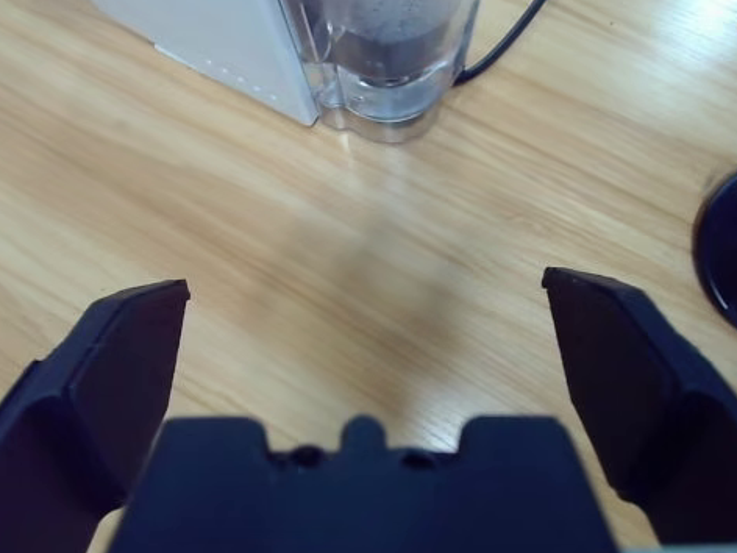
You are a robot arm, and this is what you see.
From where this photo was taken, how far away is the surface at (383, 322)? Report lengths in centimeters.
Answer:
27.3 centimeters.
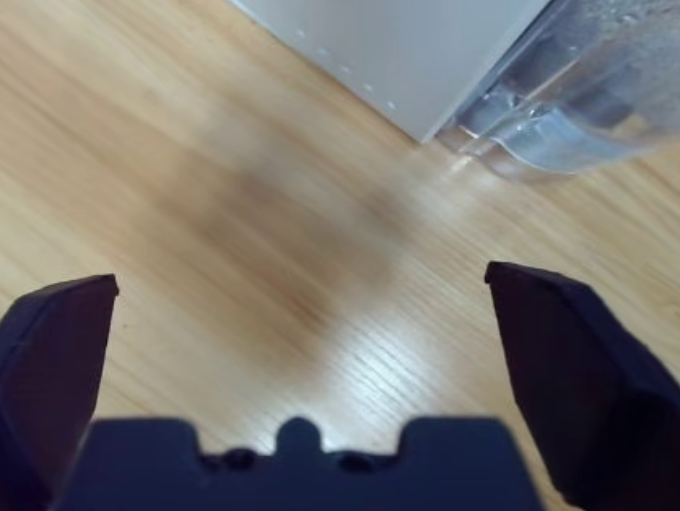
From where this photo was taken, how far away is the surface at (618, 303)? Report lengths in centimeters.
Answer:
23.7 centimeters.
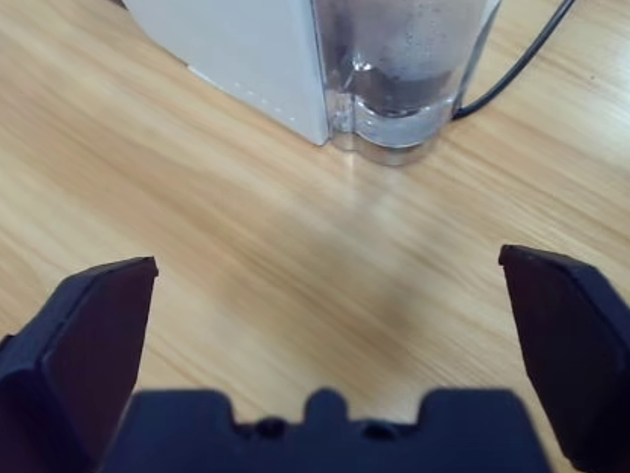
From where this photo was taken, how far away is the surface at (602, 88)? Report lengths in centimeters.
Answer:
32.1 centimeters.
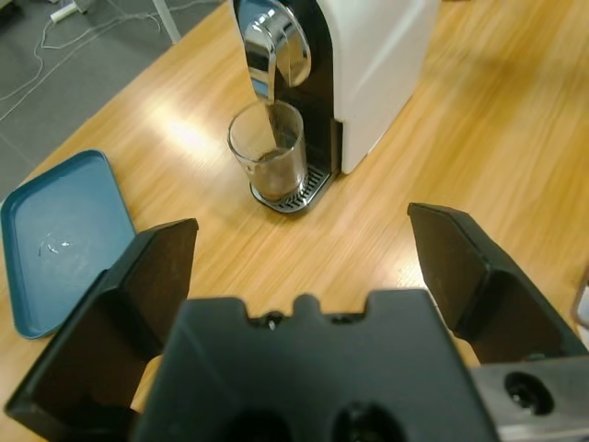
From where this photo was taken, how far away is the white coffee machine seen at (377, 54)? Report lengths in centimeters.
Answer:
23.3 centimeters.
